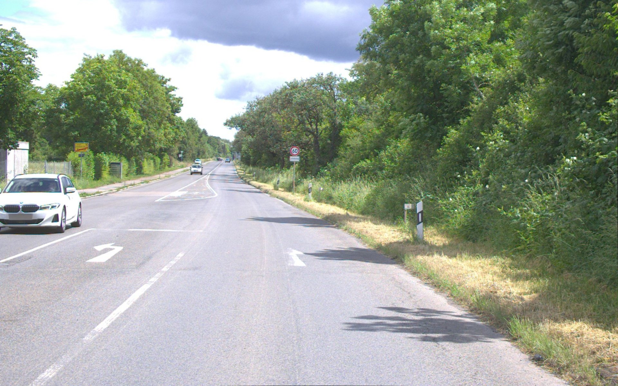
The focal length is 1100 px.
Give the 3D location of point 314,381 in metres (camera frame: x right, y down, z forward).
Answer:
(0.05, 1.40, 8.04)

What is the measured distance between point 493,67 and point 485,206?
11445 millimetres

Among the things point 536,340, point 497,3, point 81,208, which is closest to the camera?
point 536,340

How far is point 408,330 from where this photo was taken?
35.2ft

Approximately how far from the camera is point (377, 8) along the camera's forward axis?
1421 inches

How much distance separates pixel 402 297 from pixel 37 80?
3800 cm

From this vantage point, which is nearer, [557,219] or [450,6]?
[557,219]

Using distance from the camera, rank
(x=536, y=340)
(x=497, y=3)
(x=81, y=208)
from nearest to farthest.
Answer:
(x=536, y=340) → (x=81, y=208) → (x=497, y=3)

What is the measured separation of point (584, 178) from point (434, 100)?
60.8ft

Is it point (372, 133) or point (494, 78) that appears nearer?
point (494, 78)

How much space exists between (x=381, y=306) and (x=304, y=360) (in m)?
3.92

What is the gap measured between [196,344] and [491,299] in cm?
410

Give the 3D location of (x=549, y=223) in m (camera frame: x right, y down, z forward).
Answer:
(3.61, 0.50, 16.41)

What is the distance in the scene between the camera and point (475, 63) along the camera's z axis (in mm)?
33297

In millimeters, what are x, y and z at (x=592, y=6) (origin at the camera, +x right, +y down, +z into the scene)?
(5488, -3492, 21198)

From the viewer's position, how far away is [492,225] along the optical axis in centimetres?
2375

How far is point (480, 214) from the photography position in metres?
25.0

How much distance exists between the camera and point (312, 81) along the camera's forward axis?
79470mm

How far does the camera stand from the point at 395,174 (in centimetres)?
4686

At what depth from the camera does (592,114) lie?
19087 mm

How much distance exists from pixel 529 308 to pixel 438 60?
2398 centimetres

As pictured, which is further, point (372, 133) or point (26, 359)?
point (372, 133)

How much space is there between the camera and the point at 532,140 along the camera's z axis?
23399mm
